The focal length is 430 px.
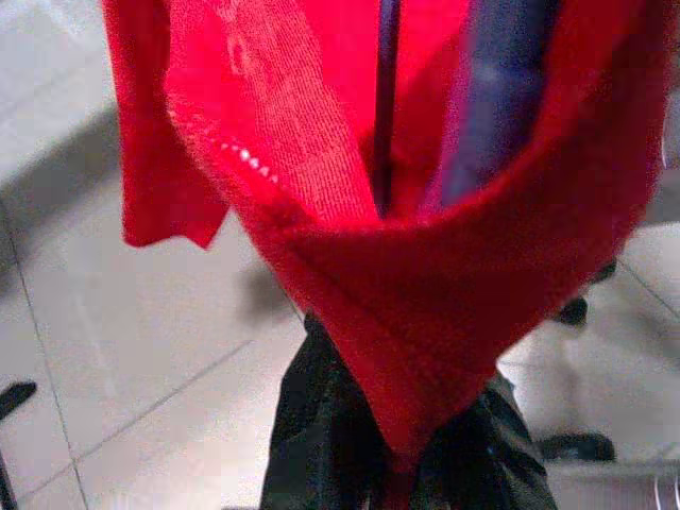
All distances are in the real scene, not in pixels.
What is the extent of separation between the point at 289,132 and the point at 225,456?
0.823 m

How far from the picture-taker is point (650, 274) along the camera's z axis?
71.1 centimetres

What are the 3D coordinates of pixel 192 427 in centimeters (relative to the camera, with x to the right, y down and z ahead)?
(-28.3, 31.5, 79.4)

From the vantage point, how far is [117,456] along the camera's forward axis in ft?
2.624

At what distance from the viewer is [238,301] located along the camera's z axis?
861 millimetres

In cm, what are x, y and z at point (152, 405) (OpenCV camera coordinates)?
(-37.0, 28.3, 82.0)

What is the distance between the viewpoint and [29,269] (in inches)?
38.21

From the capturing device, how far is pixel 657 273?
0.709 meters

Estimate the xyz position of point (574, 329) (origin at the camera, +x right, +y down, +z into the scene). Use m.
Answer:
(0.376, 0.119, 0.707)

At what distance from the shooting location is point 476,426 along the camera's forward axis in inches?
2.37

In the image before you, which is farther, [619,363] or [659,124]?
[619,363]

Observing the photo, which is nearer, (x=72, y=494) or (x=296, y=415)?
(x=296, y=415)

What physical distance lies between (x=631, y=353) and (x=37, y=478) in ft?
3.545

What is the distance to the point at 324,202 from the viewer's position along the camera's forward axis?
0.061 meters

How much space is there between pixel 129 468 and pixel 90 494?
0.083m

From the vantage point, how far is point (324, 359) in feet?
0.229

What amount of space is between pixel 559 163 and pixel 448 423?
0.038 metres

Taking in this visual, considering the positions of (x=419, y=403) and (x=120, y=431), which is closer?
(x=419, y=403)

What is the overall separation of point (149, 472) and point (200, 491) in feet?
0.351

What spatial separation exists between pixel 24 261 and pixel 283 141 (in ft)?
3.836

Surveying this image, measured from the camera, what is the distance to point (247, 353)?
0.825 metres
